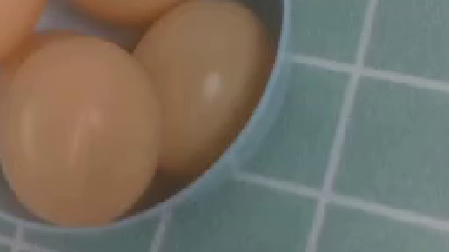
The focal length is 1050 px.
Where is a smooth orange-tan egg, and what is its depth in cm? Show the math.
Pixel: (207, 56)
Endpoints: (192, 0), (226, 146)
Apparent size = √((226 - 192)² + (146 - 0)²) = 150 px
Actual size ≈ 4.5 cm
Distance from the camera = focal length × actual size / apparent size = 1050 × 4.5 / 150 = 31.5 cm
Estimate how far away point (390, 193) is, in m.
0.306
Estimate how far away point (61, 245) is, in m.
0.340
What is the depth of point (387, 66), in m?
0.315
